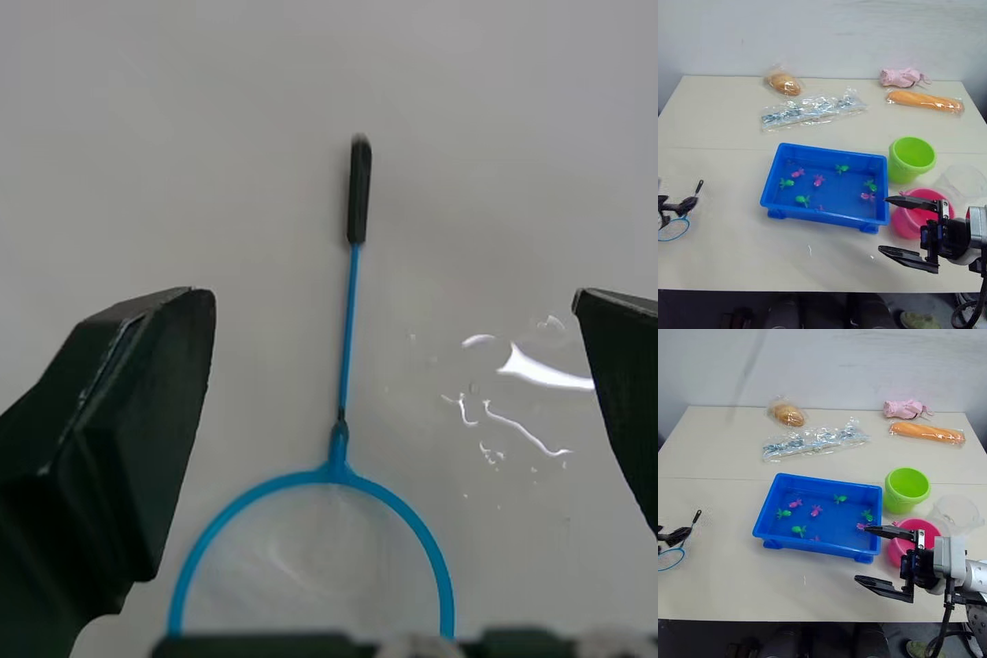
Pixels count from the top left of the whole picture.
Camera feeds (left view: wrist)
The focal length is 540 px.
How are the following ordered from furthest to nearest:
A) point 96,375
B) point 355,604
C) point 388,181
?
point 388,181
point 355,604
point 96,375

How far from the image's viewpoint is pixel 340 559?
0.443 feet

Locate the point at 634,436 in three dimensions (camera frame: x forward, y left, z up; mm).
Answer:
(77, -45, -16)

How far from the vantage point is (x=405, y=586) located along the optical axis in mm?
132

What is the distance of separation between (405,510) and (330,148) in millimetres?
110

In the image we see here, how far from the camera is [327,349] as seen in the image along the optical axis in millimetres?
149

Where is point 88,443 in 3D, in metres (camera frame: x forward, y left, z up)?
(0.061, 0.026, -0.012)

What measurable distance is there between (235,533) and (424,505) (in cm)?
4.8

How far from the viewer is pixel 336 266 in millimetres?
157

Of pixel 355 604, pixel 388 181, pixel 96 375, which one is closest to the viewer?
pixel 96 375

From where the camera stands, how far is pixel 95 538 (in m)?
0.063

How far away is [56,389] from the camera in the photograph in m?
0.064

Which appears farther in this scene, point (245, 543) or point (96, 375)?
point (245, 543)

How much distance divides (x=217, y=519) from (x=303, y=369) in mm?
44

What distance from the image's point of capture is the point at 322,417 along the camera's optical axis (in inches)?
5.69

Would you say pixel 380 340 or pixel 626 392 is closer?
pixel 626 392

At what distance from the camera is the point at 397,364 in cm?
14.6

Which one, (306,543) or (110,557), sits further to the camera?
(306,543)

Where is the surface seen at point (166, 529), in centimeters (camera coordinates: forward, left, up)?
(7.6, 2.2, -2.8)

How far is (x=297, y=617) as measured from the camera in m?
0.133

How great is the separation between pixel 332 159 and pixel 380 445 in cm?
8.9

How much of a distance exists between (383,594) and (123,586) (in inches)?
3.16
